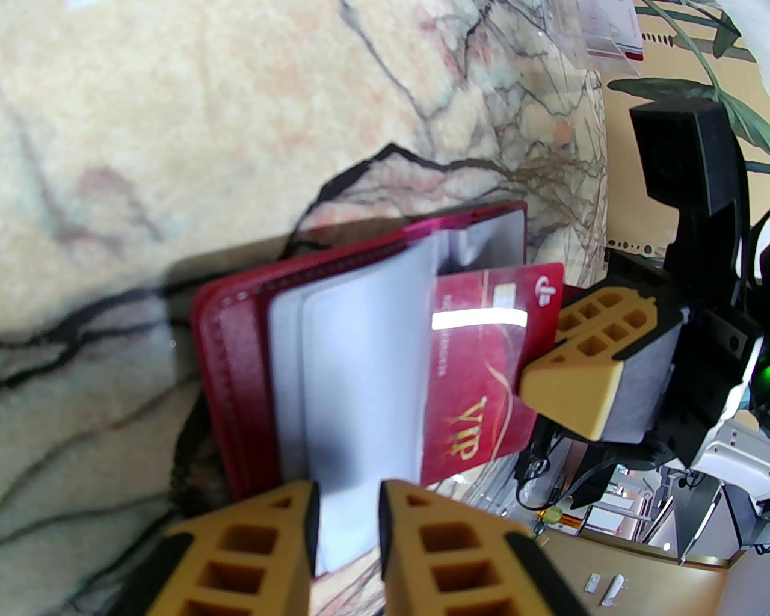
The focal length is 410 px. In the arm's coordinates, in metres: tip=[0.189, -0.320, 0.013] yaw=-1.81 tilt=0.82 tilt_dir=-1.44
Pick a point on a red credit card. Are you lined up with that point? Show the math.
Red credit card: pixel (481, 373)
Where the gripper would land if lowered straight down: (328, 480)
Gap right in the image ≈ 0.061 m
Gap up in the image ≈ 0.013 m
Image right, in the arm's axes = (cos(yaw), sin(yaw)) = (cos(-1.81), sin(-1.81)) = (-0.237, -0.972)
Image up, in the arm's axes = (-sin(yaw), cos(yaw)) = (0.972, -0.237)
Move = gap right × image right + gap up × image up = 0.061 × (-0.237, -0.972) + 0.013 × (0.972, -0.237) = (-0.002, -0.062) m
Target = tip + move = (0.189, -0.320) + (-0.002, -0.062) = (0.187, -0.382) m
Length of the move = √((-0.002)² + (-0.062)²) = 0.062 m
Lined up (within 0.02 m)? 0.062 ≥ 0.02, so no
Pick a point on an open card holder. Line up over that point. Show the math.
Open card holder: pixel (234, 373)
Where the gripper would land if lowered straight down: (328, 480)
Gap right in the image ≈ -0.023 m
Gap up in the image ≈ 0.037 m
Image right, in the arm's axes = (cos(yaw), sin(yaw)) = (cos(-1.81), sin(-1.81)) = (-0.237, -0.972)
Image up, in the arm's axes = (-sin(yaw), cos(yaw)) = (0.972, -0.237)
Move = gap right × image right + gap up × image up = -0.023 × (-0.237, -0.972) + 0.037 × (0.972, -0.237) = (0.041, 0.014) m
Target = tip + move = (0.189, -0.320) + (0.041, 0.014) = (0.230, -0.306) m
Length of the move = √(0.041² + 0.014²) = 0.043 m
Already lined up (within 0.02 m)? 0.043 ≥ 0.02, so no
